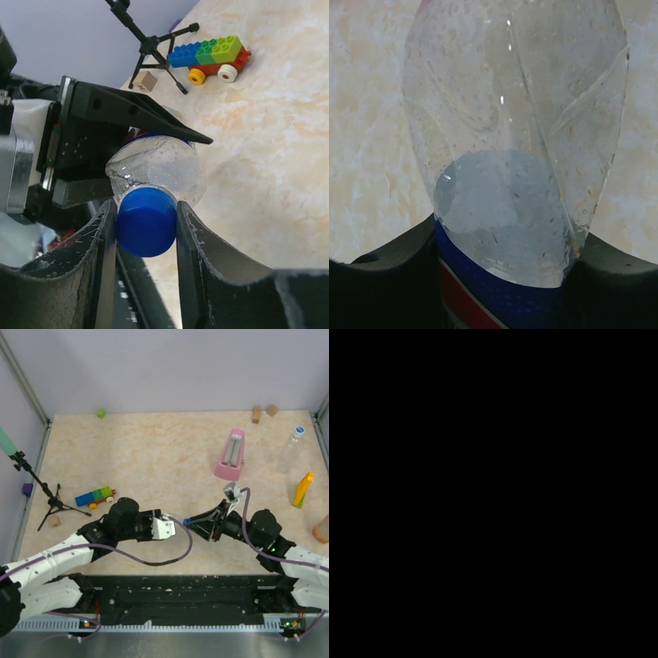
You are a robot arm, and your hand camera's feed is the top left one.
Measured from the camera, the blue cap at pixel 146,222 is 5.2 inches away.
